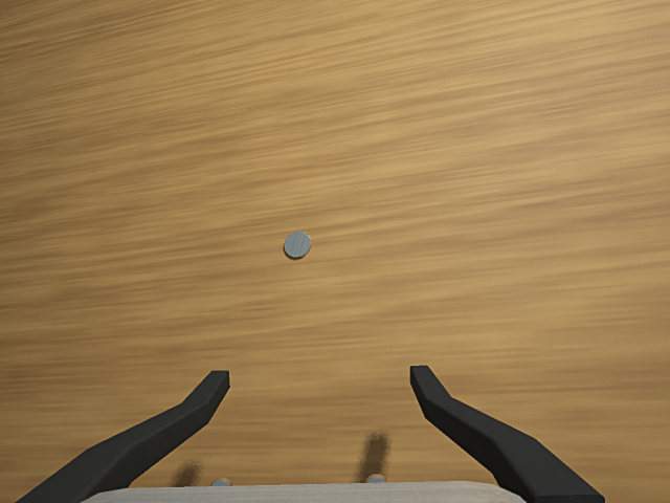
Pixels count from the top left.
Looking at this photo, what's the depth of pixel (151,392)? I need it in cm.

Approximately 22.3 centimeters

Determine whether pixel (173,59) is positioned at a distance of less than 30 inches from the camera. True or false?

True

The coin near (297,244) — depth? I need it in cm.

Approximately 23.1 centimeters

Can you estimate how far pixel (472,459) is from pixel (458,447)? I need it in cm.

Approximately 0.8 centimeters

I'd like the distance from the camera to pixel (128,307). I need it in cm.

Approximately 24.4 centimeters

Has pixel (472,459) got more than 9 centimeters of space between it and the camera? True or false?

True

